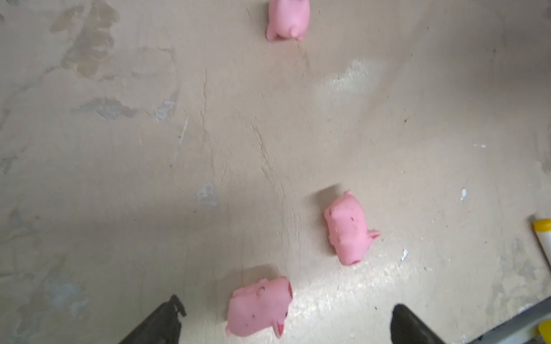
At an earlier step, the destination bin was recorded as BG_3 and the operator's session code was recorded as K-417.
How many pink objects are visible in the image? There are three pink objects visible.
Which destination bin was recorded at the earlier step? The recorded destination bin was BG_3.
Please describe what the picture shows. The picture shows small pink pig figures scattered on a worn, scuffed greyish surface, with dark gripper fingertips at the lower edge and a partly visible white and yellow object at the right edge.
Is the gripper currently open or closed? The gripper is open.
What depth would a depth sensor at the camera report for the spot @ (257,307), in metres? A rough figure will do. 0.15
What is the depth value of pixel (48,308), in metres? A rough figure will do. 0.16
